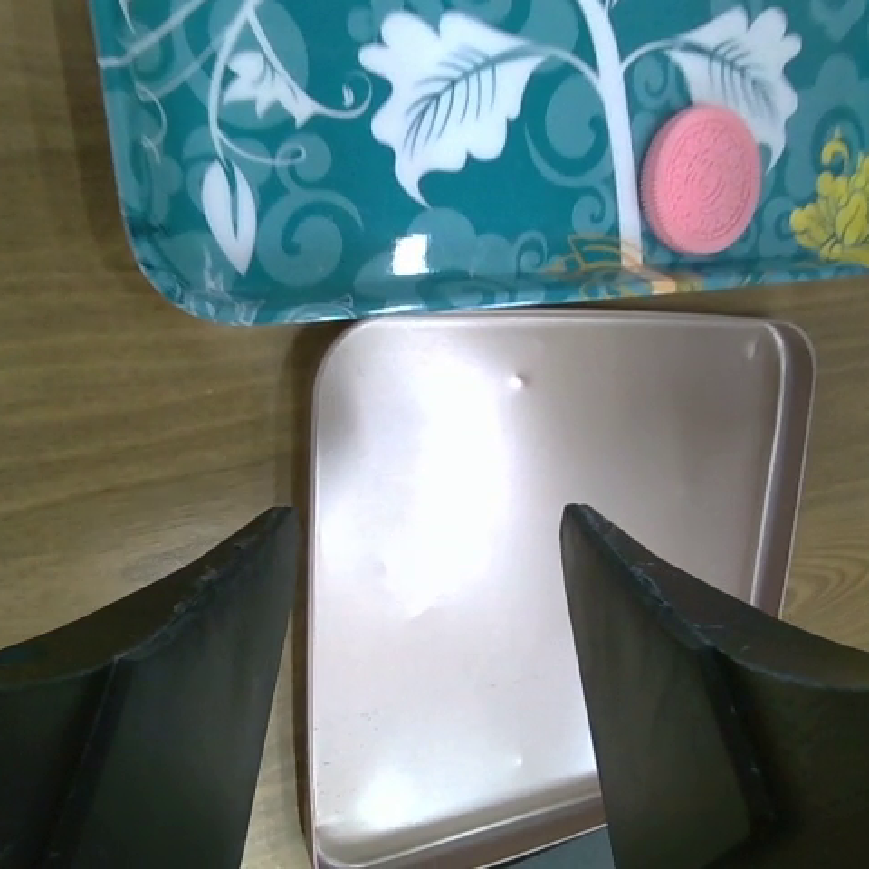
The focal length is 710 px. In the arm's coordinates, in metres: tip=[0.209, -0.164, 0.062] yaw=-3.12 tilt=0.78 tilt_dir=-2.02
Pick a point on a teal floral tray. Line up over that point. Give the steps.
Teal floral tray: at (330, 158)
Going straight down, the gripper lands at: (351, 470)
Error right in the image: about -0.004 m
Error up in the image: about 0.081 m
Image right, in the arm's axes = (cos(yaw), sin(yaw)) = (cos(-3.12), sin(-3.12)) = (-1.000, -0.022)
Image up, in the arm's axes = (-sin(yaw), cos(yaw)) = (0.022, -1.000)
Move = error right * image right + error up * image up = -0.004 * (-1.000, -0.022) + 0.081 * (0.022, -1.000) = (0.006, -0.081) m
New position = tip + move = (0.209, -0.164) + (0.006, -0.081) = (0.215, -0.245) m
Distance to move = sqrt(0.006^2 + (-0.081)^2) = 0.081 m
Lined up before the move (within 0.02 m)? 0.081 >= 0.02, so no
